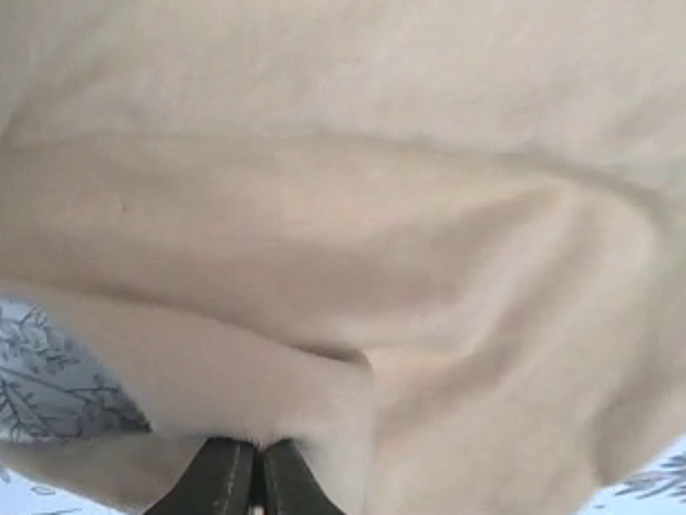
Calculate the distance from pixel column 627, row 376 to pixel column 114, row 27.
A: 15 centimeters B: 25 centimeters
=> A: 15 centimeters
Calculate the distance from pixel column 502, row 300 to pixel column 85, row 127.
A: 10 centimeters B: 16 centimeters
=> A: 10 centimeters
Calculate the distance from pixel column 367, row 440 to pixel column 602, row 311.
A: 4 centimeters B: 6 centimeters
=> B: 6 centimeters
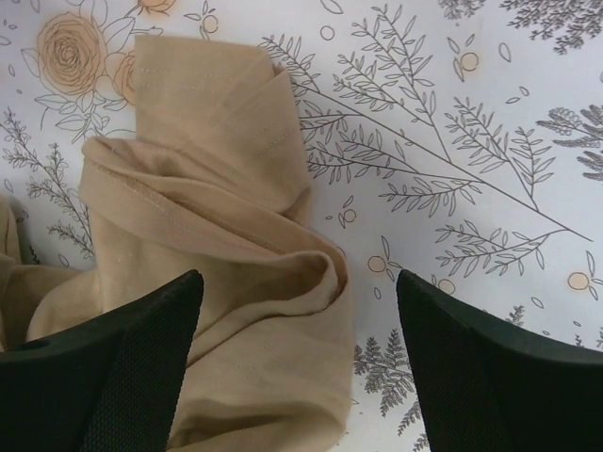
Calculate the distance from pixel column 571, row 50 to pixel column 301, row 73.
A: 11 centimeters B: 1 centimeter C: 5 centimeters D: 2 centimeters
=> A: 11 centimeters
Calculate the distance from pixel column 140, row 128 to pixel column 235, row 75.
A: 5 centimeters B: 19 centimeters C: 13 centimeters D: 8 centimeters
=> A: 5 centimeters
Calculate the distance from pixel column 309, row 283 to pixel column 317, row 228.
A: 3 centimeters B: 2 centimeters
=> A: 3 centimeters
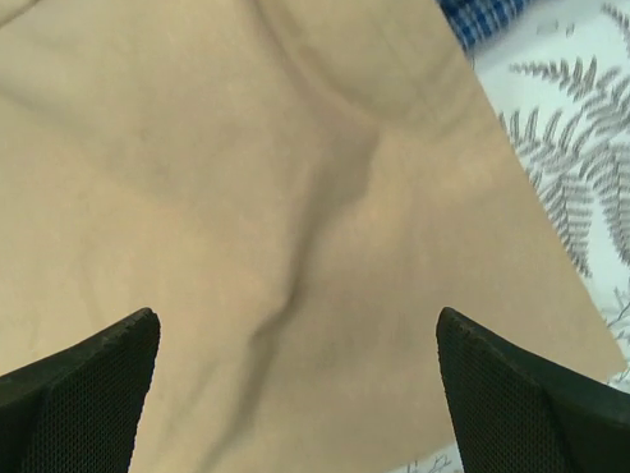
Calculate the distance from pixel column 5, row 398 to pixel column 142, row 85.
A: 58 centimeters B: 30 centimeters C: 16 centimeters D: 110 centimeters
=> C: 16 centimeters
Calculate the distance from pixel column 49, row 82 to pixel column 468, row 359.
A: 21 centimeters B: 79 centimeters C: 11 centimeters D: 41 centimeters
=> A: 21 centimeters
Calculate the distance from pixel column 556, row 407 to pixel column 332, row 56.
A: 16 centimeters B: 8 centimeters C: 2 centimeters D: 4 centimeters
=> A: 16 centimeters
